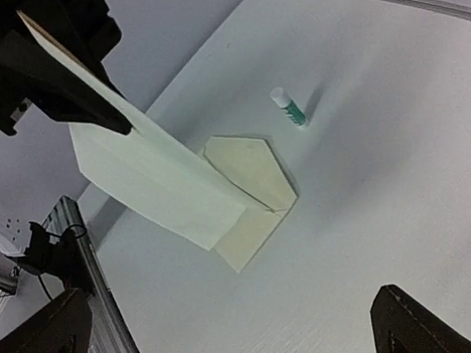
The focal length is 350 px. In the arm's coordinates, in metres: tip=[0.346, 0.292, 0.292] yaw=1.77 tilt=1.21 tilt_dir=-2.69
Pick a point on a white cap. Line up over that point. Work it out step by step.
White cap: pixel (282, 99)
Going straight down, the gripper lands at: (394, 334)
Gap right in the image: about -0.063 m
Gap up in the image: about 0.300 m
Image right, in the arm's axes = (cos(yaw), sin(yaw)) = (cos(1.77), sin(1.77)) = (-0.198, 0.980)
Image up, in the arm's axes = (-sin(yaw), cos(yaw)) = (-0.980, -0.198)
Move = gap right * image right + gap up * image up = -0.063 * (-0.198, 0.980) + 0.300 * (-0.980, -0.198) = (-0.282, -0.121) m
Goal = tip + move = (0.346, 0.292) + (-0.282, -0.121) = (0.064, 0.171) m
Distance to move = sqrt((-0.282)^2 + (-0.121)^2) = 0.307 m
Lined up already (within 0.02 m)? 0.307 >= 0.02, so no
